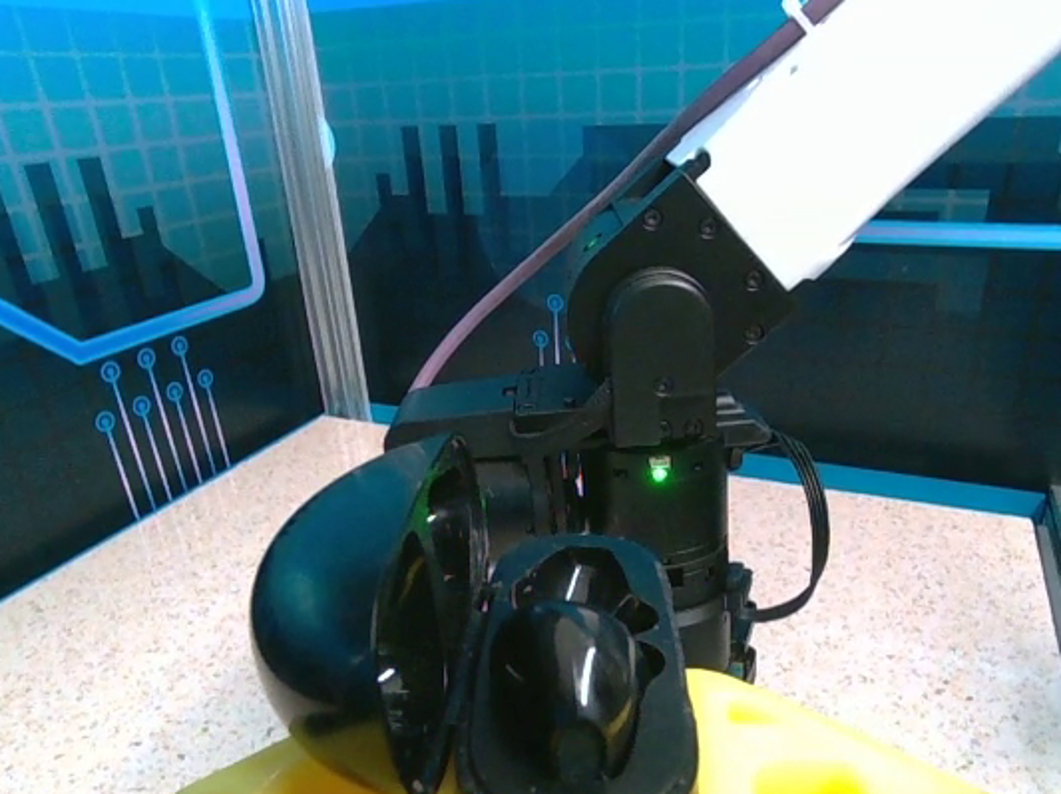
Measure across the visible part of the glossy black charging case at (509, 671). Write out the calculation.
Physical span ≈ 4.0 cm
Edges: (279, 535), (693, 780)
Span in pixels = sqrt((693 - 279)^2 + (780 - 535)^2) = 481 px
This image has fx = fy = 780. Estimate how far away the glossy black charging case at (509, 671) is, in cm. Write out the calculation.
Depth = focal length * physical span / span in pixels = 780 * 4.0 / 481 = 6.5 cm
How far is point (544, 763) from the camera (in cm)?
5.8
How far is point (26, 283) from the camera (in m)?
0.591
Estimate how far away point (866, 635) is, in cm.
49.0
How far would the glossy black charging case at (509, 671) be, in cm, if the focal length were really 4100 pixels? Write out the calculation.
Depth = focal length * physical span / span in pixels = 4100 * 4.0 / 481 = 34.1 cm
